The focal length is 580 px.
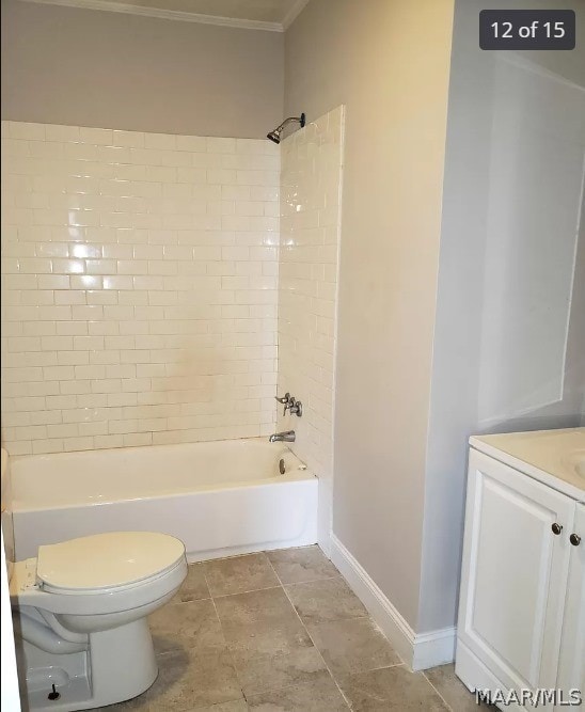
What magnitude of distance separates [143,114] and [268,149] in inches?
27.8

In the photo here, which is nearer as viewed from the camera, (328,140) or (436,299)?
(436,299)

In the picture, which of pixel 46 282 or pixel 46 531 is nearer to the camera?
pixel 46 531

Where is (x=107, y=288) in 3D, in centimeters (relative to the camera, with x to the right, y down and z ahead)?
(-101, -37, 318)

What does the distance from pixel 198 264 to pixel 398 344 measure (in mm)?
1599

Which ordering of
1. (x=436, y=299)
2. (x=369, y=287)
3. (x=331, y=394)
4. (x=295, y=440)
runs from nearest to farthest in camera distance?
(x=436, y=299)
(x=369, y=287)
(x=331, y=394)
(x=295, y=440)

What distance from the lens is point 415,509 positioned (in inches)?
80.3

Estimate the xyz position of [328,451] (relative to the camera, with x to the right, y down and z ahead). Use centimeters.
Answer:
(17, 45, 279)

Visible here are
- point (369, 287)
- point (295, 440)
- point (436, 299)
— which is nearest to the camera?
point (436, 299)

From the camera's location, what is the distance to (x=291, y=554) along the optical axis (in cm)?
288

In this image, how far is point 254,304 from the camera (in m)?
3.46

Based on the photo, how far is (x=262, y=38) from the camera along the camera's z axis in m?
3.25

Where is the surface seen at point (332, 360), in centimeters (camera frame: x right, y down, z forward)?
(19, 2, 272)

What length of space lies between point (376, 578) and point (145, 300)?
1.90 metres

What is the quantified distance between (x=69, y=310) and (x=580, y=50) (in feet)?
8.42

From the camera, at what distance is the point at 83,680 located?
6.37 ft

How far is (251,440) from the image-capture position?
348 cm

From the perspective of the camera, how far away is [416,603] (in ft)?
6.69

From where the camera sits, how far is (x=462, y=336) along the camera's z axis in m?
1.91

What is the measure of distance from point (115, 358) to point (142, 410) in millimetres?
339

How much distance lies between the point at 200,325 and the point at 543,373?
1969 mm

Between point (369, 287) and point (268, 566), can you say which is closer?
point (369, 287)

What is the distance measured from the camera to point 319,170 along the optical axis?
9.18 ft
